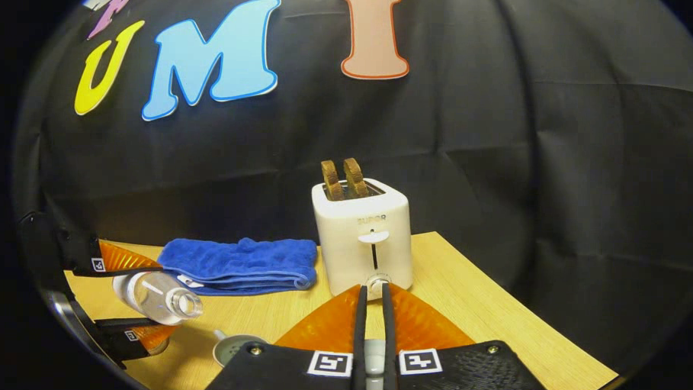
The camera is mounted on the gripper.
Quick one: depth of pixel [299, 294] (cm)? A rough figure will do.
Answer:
about 36 cm
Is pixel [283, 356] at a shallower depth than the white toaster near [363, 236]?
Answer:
yes
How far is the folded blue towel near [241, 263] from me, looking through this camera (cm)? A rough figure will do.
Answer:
about 41 cm
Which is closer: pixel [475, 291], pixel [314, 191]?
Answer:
pixel [475, 291]
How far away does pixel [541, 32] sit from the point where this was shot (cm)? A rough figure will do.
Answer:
about 29 cm
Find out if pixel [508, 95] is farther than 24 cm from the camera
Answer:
yes
